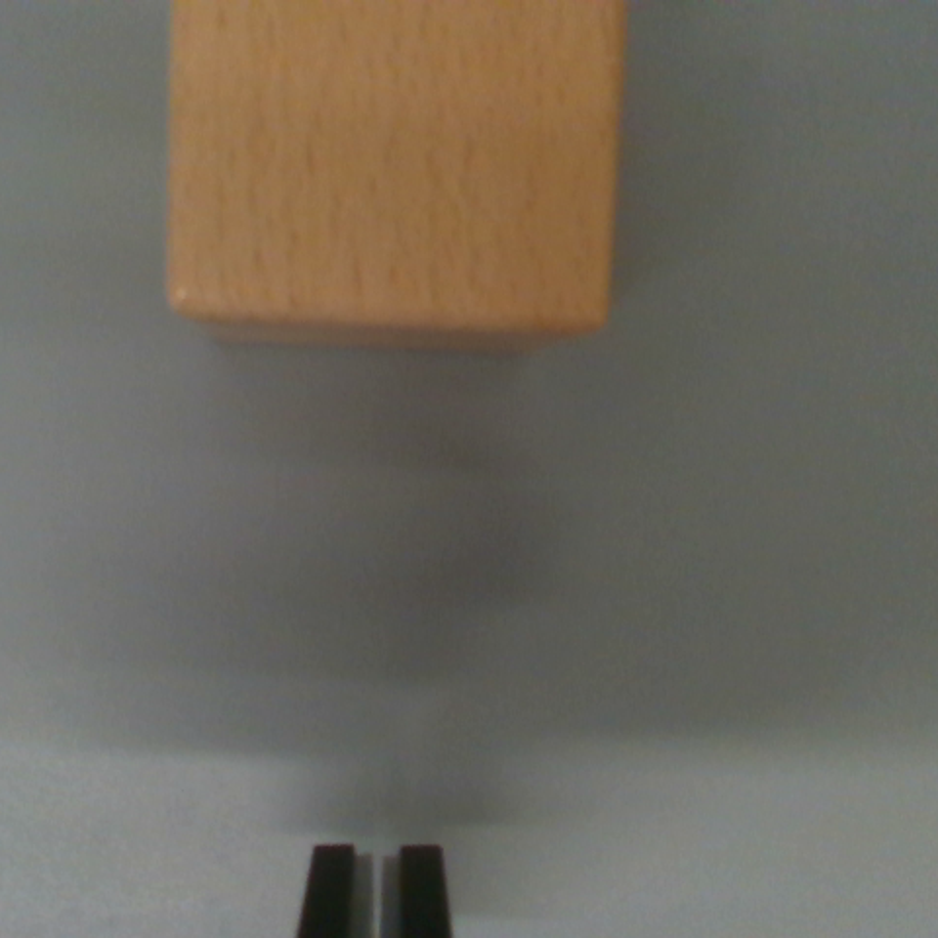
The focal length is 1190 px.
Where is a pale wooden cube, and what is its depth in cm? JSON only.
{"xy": [393, 167], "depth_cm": 11.6}
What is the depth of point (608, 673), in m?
0.163
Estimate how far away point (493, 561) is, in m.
0.161
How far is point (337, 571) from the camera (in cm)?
16.0
